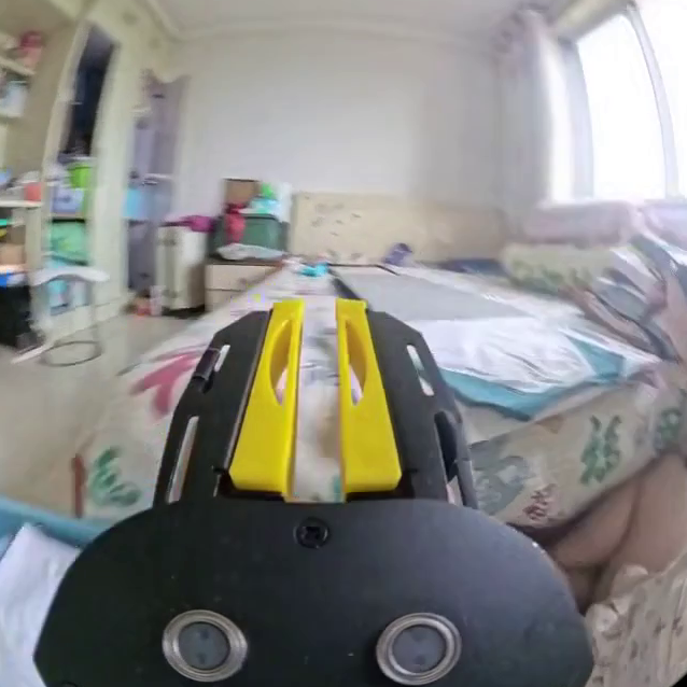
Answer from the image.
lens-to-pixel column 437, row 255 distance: 512cm
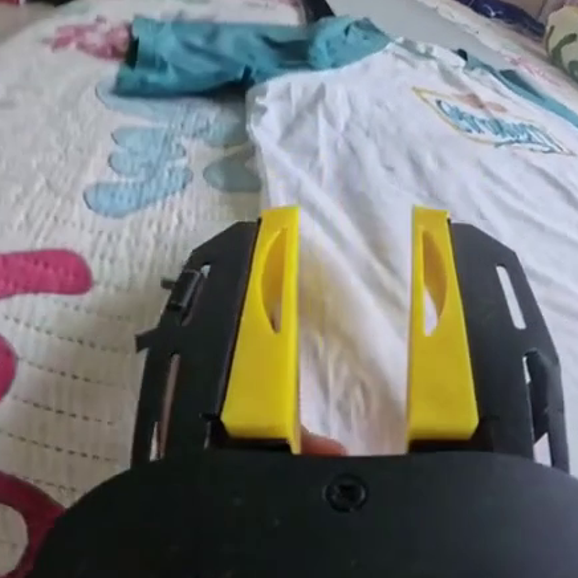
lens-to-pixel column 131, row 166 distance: 45cm
